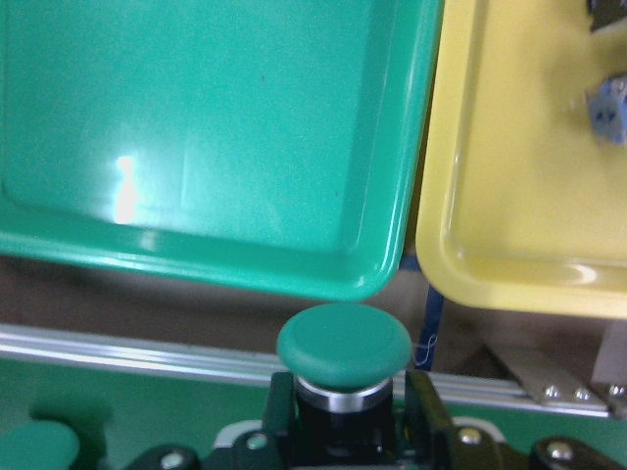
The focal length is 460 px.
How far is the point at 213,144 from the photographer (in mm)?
255

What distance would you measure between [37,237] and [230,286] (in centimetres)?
10.7

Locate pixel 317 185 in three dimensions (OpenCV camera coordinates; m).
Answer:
(0.001, -0.028, 0.258)

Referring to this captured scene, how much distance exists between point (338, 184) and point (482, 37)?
10.9cm

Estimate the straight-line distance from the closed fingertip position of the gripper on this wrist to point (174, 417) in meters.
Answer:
0.096

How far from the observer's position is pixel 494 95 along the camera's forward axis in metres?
0.249

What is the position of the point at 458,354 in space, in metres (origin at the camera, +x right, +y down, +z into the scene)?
(0.087, 0.072, 0.275)

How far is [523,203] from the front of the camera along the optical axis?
25.8 cm

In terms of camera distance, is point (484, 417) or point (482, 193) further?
point (482, 193)

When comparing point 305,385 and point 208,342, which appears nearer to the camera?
point 305,385

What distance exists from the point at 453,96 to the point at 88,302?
9.30 inches

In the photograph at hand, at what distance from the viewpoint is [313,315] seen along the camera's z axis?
5.82 inches

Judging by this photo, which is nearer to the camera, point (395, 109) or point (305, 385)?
point (305, 385)

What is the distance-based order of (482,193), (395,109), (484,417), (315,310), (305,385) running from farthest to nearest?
(482,193)
(395,109)
(484,417)
(315,310)
(305,385)

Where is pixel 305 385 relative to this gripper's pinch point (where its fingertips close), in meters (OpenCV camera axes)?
(-0.015, -0.015, -0.031)

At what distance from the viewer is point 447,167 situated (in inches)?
8.97

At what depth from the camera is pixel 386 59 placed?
0.806ft

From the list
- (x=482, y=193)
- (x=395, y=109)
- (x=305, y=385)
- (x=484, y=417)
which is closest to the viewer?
(x=305, y=385)

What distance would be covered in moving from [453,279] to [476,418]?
0.067 meters

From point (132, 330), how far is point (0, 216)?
0.098m

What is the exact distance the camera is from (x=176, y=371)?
0.208 metres

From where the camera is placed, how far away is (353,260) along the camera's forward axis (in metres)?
0.256

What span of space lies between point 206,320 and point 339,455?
0.552 ft

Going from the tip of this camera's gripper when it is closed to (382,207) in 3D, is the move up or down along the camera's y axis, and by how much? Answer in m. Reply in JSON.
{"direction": "up", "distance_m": 0.073}

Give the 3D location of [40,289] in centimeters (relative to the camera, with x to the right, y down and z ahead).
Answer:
(-16.5, 3.3, 27.3)

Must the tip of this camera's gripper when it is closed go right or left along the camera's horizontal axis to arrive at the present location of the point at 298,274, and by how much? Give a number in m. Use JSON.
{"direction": "left", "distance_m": 0.021}

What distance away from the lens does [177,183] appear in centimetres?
25.9
